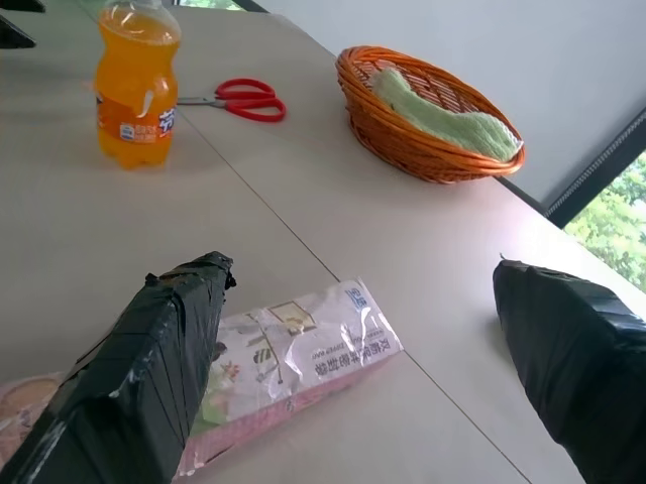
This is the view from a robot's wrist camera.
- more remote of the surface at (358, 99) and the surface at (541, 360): The surface at (358, 99)
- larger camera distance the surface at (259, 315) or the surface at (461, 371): The surface at (461, 371)
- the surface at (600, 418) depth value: 64 mm
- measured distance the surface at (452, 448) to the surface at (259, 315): 155 mm
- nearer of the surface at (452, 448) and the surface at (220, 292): The surface at (220, 292)
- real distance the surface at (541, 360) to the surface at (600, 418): 16 mm
